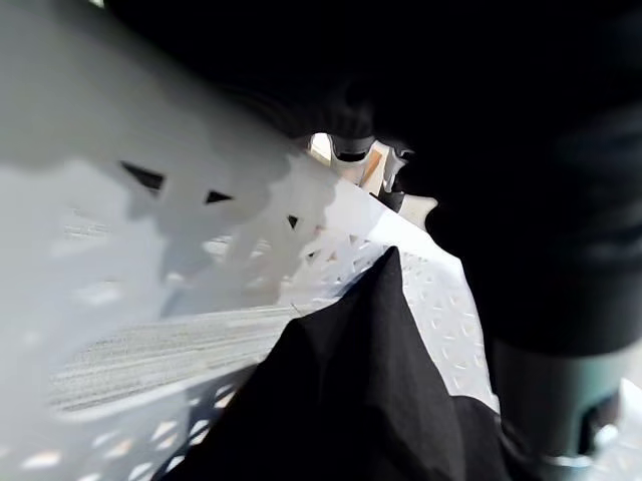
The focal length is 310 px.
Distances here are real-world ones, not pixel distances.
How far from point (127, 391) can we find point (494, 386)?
0.079m

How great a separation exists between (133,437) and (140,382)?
0.016 meters

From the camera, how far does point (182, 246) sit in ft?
0.198

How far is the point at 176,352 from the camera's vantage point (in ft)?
0.238

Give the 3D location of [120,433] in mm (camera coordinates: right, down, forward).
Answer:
(-46, 39, 69)

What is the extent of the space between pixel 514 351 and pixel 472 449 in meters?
0.052

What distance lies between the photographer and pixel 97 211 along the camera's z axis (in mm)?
46

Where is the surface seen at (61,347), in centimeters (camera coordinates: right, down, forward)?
(-4.4, 1.5, 5.1)

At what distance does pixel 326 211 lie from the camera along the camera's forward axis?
9.3cm

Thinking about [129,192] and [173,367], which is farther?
[173,367]

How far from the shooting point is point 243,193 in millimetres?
64

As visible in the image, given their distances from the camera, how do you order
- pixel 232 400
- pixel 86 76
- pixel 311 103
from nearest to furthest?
pixel 86 76 < pixel 311 103 < pixel 232 400

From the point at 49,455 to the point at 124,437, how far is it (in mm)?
15

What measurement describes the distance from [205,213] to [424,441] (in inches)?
3.03

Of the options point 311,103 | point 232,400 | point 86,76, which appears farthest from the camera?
point 232,400

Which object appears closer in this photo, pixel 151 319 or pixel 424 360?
pixel 151 319

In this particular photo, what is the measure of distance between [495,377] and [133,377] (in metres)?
0.077

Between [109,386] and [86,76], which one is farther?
[109,386]

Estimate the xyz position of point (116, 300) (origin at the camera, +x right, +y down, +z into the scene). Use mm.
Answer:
(-37, 7, 56)

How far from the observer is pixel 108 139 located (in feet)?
0.142

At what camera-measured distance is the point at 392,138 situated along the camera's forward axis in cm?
6.4

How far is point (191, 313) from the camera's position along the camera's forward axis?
0.071m

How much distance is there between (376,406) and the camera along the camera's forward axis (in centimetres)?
8.1
